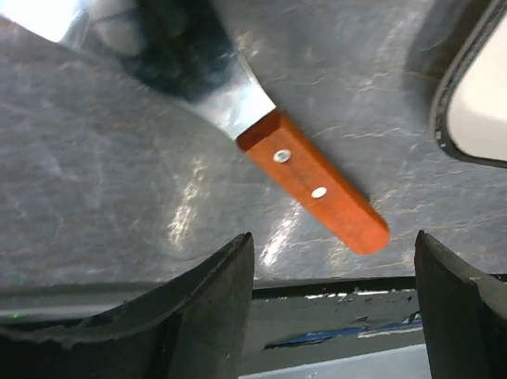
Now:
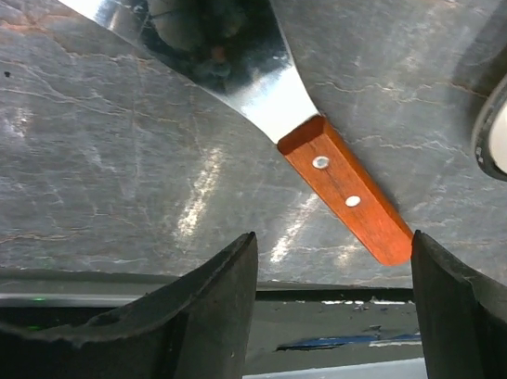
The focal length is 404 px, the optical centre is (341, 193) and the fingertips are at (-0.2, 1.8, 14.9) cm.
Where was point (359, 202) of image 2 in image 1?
[326, 193]
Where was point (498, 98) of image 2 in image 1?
[450, 80]
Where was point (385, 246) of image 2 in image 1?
[358, 235]
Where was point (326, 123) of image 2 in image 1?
[283, 117]
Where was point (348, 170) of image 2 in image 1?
[310, 162]
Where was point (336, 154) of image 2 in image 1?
[296, 147]
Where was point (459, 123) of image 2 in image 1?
[418, 109]
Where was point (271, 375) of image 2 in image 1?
[263, 375]
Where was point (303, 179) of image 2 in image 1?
[267, 174]
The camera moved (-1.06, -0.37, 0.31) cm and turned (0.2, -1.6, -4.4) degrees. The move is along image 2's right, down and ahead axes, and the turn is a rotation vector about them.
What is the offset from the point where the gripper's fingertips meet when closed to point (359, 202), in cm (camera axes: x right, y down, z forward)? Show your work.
In image 1: (326, 193)
Lens distortion: small
With the camera's turn undone = (326, 193) rotated by (-0.2, 1.6, 4.4) degrees = (337, 194)
Disparity in x = 337 − 359 = -22 px
Pixels from centre = 337 − 341 = -4 px
Depth = (focal length × move right − pixels from centre × move ahead) ÷ disparity = (404 × (-1.06) − (-4) × 0.31) ÷ (-22) = (-428.24 − (-1.24)) ÷ (-22) = -427 ÷ (-22) = 19.4 cm
Right of the camera = (x − centre x) × depth ÷ focal length = (359 − 341) × 19.4 ÷ 404 = 0.9 cm
Down from the camera = (y − centre y) × depth ÷ focal length = (202 − 193) × 19.4 ÷ 404 = 0.4 cm
From the fingertips = (right, down, depth) − fingertips = (0.9, 0.4, 19.4) − (-0.2, 1.8, 14.9) = (1.1, -1.4, 4.5) cm
If I closed now, would that point be between the fingertips? no
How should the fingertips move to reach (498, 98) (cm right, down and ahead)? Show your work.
In image 1: (450, 80)
Lens distortion: small
With the camera's turn undone = (450, 80) rotated by (-0.2, 1.6, 4.4) degrees = (470, 90)
Disparity in x = 470 − 498 = -28 px
Pixels from centre = 470 − 341 = 129 px
Depth = (focal length × move right − pixels from centre × move ahead) ÷ disparity = (404 × (-1.06) − 129 × 0.31) ÷ (-28) = (-428.24 − 39.99) ÷ (-28) = -468.23 ÷ (-28) = 16.7 cm
Right of the camera = (x − centre x) × depth ÷ focal length = (498 − 341) × 16.7 ÷ 404 = 6.5 cm
Down from the camera = (y − centre y) × depth ÷ focal length = (98 − 193) × 16.7 ÷ 404 = -3.9 cm
From the fingertips = (right, down, depth) − fingertips = (6.5, -3.9, 16.7) − (-0.2, 1.8, 14.9) = (6.7, -5.7, 1.8) cm
If I closed now, would that point be between the fingertips? no
